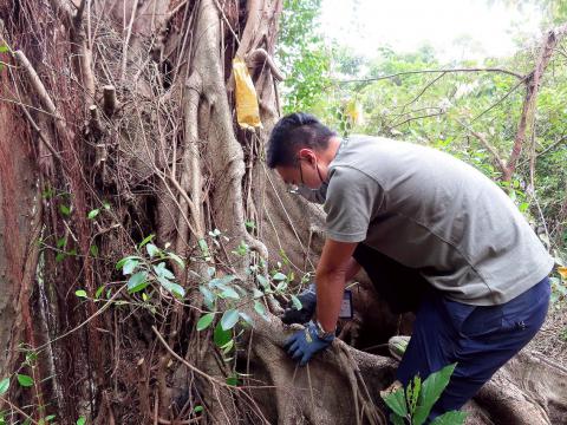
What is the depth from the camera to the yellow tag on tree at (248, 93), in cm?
274.2
